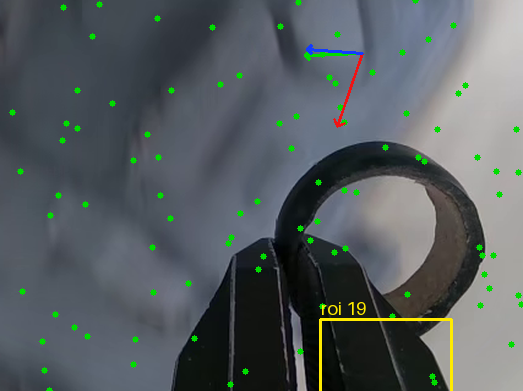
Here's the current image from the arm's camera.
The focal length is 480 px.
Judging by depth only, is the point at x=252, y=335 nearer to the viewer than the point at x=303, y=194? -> Yes
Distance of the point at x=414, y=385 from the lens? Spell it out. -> Six centimetres
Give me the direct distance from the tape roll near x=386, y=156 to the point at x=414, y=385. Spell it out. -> Four centimetres
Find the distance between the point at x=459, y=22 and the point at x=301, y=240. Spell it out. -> Ten centimetres
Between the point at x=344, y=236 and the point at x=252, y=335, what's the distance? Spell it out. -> Nine centimetres
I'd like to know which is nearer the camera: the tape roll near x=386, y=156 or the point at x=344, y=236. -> The tape roll near x=386, y=156
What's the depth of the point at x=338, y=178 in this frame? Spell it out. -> Nine centimetres
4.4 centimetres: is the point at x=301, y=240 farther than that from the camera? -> Yes
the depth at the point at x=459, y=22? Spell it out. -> Fifteen centimetres
